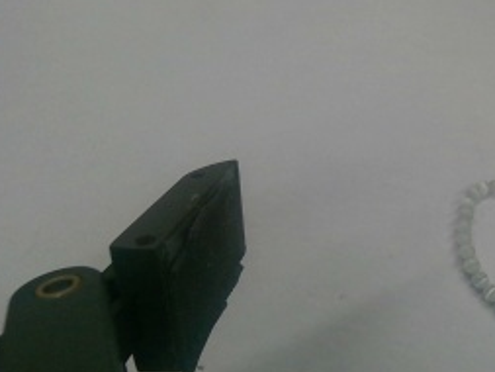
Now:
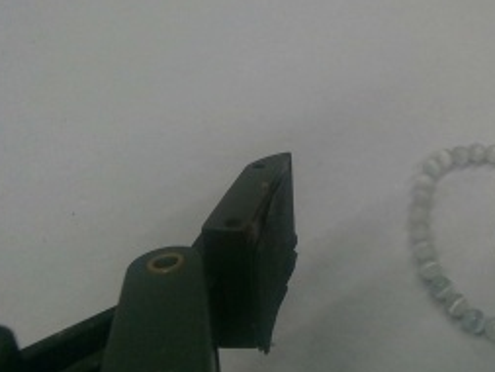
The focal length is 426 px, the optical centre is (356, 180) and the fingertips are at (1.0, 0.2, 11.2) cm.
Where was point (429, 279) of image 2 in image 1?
[470, 273]
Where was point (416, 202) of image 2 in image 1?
[461, 217]
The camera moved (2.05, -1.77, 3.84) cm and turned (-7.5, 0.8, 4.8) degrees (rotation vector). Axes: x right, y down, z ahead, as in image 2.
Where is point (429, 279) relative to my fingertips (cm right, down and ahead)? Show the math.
Same point in image 1: (470, 273)
Lens distortion: small
Corrected for the turn = (470, 273) rotated by (7.5, -0.8, -4.8) degrees = (467, 206)
Disparity in y = 206 − 279 = -73 px
Pixels from centre = 206 − 180 = 26 px
Depth = (focal length × move down − pixels from centre × move ahead) ÷ disparity = (426 × (-1.77) − 26 × 3.84) ÷ (-73) = (-754.02 − 99.84) ÷ (-73) = -853.86 ÷ (-73) = 11.7 cm
Right of the camera = (x − centre x) × depth ÷ focal length = (429 − 356) × 11.7 ÷ 426 = 2.0 cm
Down from the camera = (y − centre y) × depth ÷ focal length = (279 − 180) × 11.7 ÷ 426 = 2.7 cm
From the fingertips = (right, down, depth) − fingertips = (2.0, 2.7, 11.7) − (1.0, 0.2, 11.2) = (1.0, 2.5, 0.5) cm
Is that point where the fingertips would close? no
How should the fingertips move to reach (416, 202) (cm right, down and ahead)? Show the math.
Same point in image 1: (461, 217)
Lens distortion: small
Corrected for the turn = (461, 217) rotated by (7.5, -0.8, -4.8) degrees = (455, 153)
Disparity in y = 153 − 202 = -49 px
Pixels from centre = 153 − 180 = -27 px
Depth = (focal length × move down − pixels from centre × move ahead) ÷ disparity = (426 × (-1.77) − (-27) × 3.84) ÷ (-49) = (-754.02 − (-103.68)) ÷ (-49) = -650.34 ÷ (-49) = 13.3 cm
Right of the camera = (x − centre x) × depth ÷ focal length = (416 − 356) × 13.3 ÷ 426 = 1.9 cm
Down from the camera = (y − centre y) × depth ÷ focal length = (202 − 180) × 13.3 ÷ 426 = 0.7 cm
From the fingertips = (right, down, depth) − fingertips = (1.9, 0.7, 13.3) − (1.0, 0.2, 11.2) = (0.9, 0.5, 2.1) cm
Is that point where the fingertips would close? no
